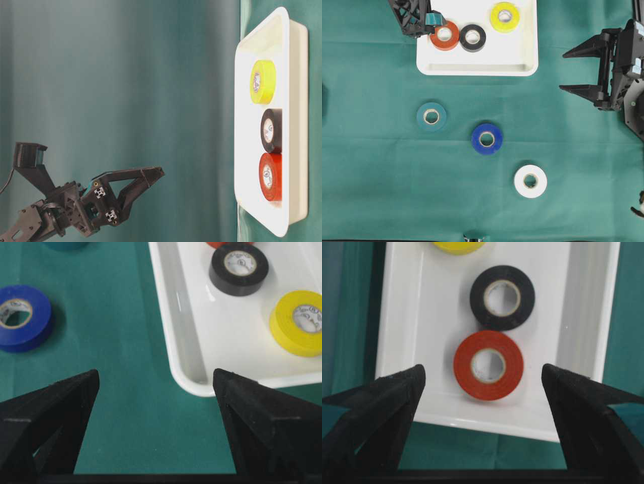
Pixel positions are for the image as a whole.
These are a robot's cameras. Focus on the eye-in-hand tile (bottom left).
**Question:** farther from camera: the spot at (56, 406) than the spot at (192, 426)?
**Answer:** no

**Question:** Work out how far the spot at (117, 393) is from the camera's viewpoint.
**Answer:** 32.3 cm

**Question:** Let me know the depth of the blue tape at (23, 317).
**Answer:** 34.9 cm

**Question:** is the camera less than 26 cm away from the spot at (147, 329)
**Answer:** no

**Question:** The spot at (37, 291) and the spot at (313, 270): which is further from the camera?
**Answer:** the spot at (313, 270)

